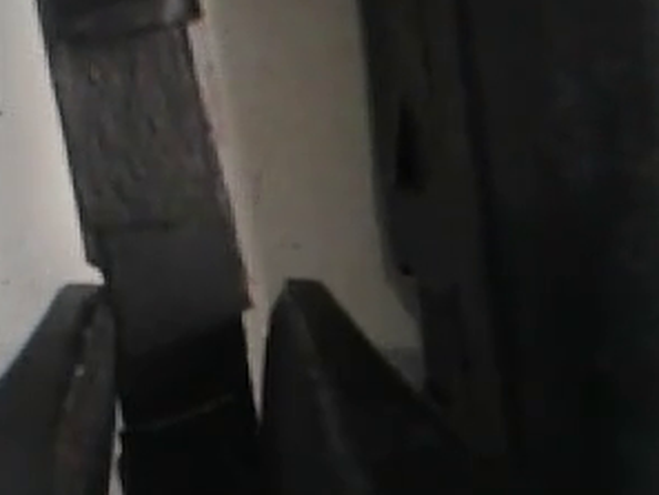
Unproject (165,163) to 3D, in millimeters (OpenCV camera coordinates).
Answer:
(-16, -8, 107)

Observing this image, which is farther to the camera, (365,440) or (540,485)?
(540,485)

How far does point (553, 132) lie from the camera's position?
99mm

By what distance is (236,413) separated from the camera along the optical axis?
0.381 ft

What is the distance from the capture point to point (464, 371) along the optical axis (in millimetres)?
123

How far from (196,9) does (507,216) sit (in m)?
0.035

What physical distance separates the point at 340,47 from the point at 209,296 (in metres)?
0.047

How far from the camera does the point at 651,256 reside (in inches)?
3.88

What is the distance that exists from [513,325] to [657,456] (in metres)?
0.016

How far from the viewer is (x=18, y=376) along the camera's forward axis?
9.4 centimetres

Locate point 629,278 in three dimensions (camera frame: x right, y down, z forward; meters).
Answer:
(0.026, 0.002, 0.100)

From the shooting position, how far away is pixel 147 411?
0.113 m

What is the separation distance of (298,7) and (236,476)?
0.060m

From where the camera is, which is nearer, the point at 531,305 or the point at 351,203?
the point at 531,305

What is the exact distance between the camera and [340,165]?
15.0cm

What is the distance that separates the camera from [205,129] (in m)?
0.108

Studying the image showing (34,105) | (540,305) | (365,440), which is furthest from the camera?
(34,105)

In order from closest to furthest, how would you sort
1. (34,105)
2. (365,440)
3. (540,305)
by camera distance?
(365,440)
(540,305)
(34,105)

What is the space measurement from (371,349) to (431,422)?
1.4cm

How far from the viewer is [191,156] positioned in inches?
4.25

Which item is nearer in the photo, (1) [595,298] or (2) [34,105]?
(1) [595,298]

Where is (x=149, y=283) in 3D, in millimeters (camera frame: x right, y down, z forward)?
(-18, 4, 110)
